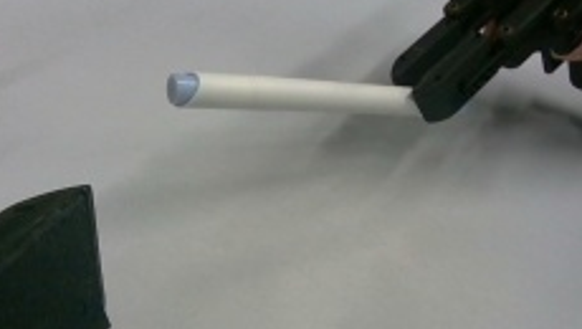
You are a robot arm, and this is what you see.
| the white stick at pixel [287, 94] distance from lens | 20.5 cm. |
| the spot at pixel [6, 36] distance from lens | 30.0 cm. |
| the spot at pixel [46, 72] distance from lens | 28.3 cm. |
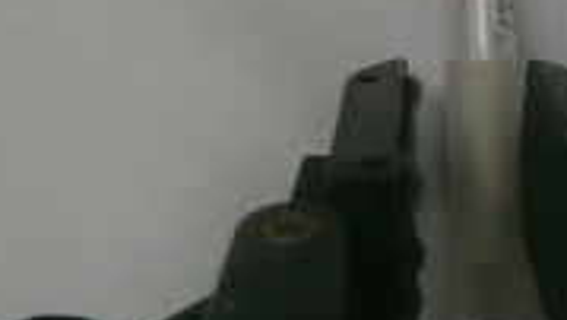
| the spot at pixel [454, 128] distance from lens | 9.1 cm. |
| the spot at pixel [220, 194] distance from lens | 11.5 cm. |
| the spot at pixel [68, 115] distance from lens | 12.3 cm. |
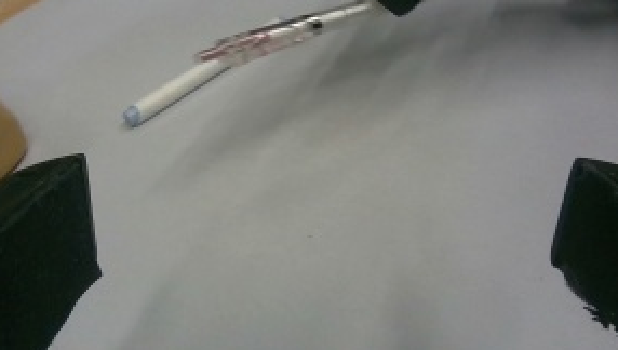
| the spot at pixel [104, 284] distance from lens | 21.6 cm. |
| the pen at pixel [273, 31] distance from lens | 23.1 cm. |
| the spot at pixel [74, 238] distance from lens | 7.9 cm. |
